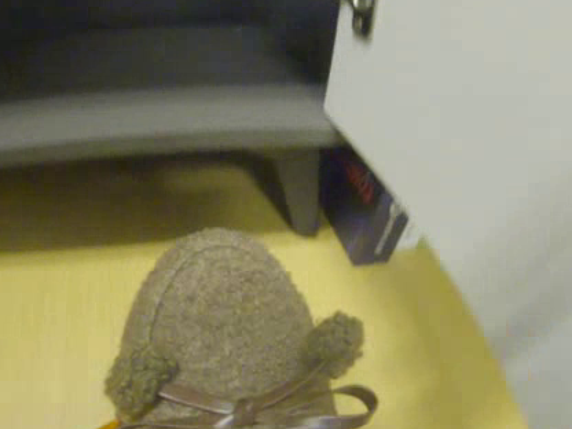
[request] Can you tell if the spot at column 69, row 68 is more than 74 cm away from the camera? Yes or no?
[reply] No
